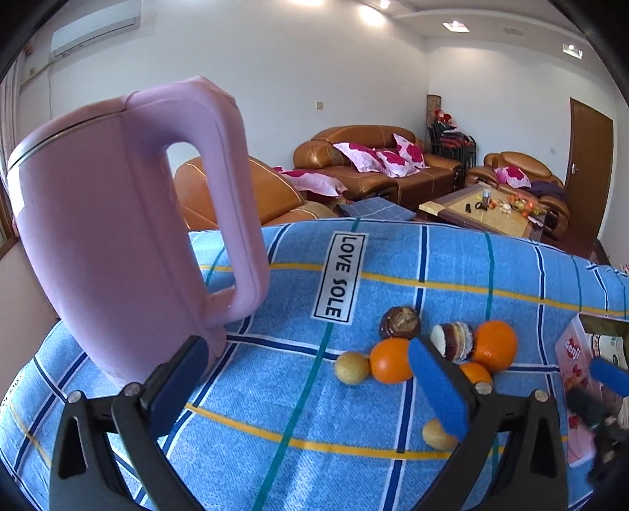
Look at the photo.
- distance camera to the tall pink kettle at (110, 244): 3.8 in
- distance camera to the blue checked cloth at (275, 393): 6.4 in
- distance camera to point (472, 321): 7.4 in
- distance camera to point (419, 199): 81.5 in
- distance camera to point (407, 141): 98.9 in
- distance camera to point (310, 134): 87.3 in
